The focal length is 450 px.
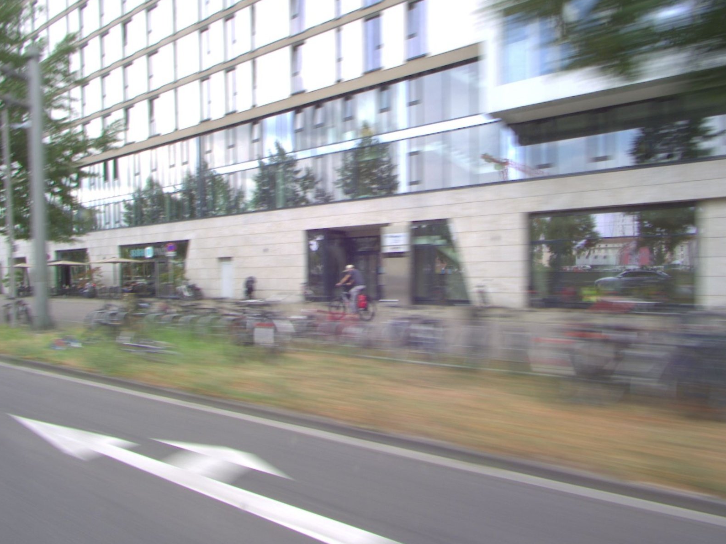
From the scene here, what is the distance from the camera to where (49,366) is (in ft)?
26.0

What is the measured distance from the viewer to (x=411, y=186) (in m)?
20.9

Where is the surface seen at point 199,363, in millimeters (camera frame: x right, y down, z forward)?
(-2677, 1444, 7304)

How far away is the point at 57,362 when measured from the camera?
788 cm

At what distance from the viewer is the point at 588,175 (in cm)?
1632

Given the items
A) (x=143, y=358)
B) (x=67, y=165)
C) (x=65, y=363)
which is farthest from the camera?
(x=67, y=165)

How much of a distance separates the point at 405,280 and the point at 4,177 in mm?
15263

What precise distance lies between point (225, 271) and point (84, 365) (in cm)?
2032

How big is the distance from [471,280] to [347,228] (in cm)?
726

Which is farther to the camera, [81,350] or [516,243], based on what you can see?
[516,243]

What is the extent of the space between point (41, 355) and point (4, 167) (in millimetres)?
9637

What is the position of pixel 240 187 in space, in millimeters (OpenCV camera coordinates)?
(-8293, -5470, 30412)

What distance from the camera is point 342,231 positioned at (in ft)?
79.6

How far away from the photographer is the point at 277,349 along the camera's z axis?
7.50 m

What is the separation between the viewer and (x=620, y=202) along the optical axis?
622 inches

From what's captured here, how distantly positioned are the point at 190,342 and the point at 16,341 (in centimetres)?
400

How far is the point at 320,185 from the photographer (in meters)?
28.1

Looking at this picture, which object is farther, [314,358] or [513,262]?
[513,262]

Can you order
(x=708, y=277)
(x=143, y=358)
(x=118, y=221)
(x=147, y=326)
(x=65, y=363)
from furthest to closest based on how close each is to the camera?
(x=118, y=221) → (x=708, y=277) → (x=147, y=326) → (x=65, y=363) → (x=143, y=358)

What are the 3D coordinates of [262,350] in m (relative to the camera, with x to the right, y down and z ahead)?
(-1.90, 1.43, 8.49)

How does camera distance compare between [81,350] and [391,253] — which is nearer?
[81,350]

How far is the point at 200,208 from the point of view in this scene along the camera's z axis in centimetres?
2837

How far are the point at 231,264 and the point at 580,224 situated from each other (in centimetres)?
1899
